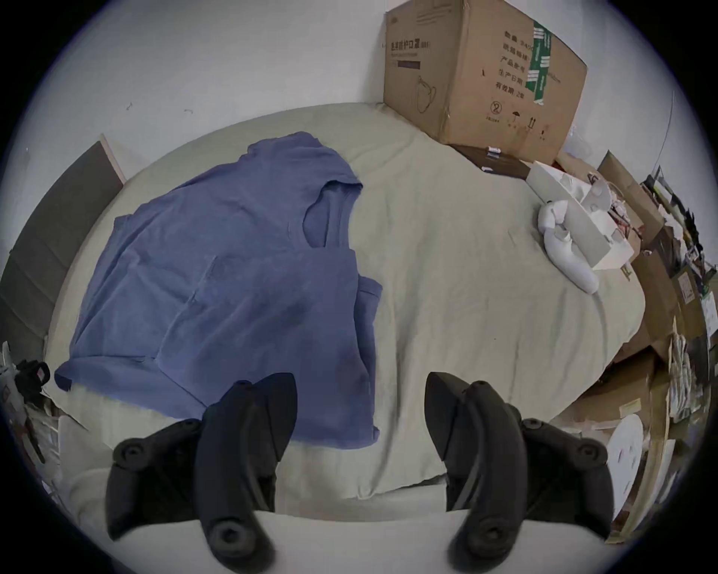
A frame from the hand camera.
Depth to the spot at (328, 365), please.
A: 315 mm
B: 161 mm
=> B
Is the spot at (499, 379) more in the foreground than the spot at (301, 234)?
A: No
B: Yes
=> B
Tell me how far into the scene the spot at (276, 175) sits, measured from the camera.
A: 146 mm
B: 326 mm
C: 218 mm
=> B
Give the 3D distance separating the spot at (301, 234) and the spot at (534, 342).
A: 442 mm
B: 300 mm
=> B
Say how far the spot at (499, 379) is from the spot at (276, 175).
A: 776 mm
B: 432 mm
=> B
depth check: the spot at (534, 342) beyond the spot at (329, 457)?
A: No
B: Yes
=> B
Estimate how far the spot at (328, 365) lies from the spot at (329, 457) in the physical scene.
A: 815 mm
B: 78 mm
C: 170 mm
D: 373 mm
=> B
For this image, is the spot at (294, 230) less than 100 mm away from the camera?
A: Yes
B: No
=> B
